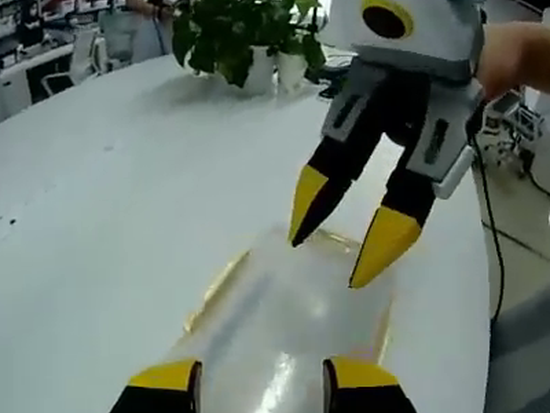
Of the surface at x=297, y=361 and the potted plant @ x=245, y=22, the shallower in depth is the surface at x=297, y=361.
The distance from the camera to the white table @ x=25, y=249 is 25.5 cm.
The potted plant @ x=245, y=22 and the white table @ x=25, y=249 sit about 56.2 cm from each other.
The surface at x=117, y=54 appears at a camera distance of 169.2 cm.
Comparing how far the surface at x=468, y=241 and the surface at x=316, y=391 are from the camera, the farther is the surface at x=468, y=241.
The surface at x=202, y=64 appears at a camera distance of 64.9 cm.
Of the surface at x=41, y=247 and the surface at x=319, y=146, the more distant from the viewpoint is the surface at x=41, y=247.
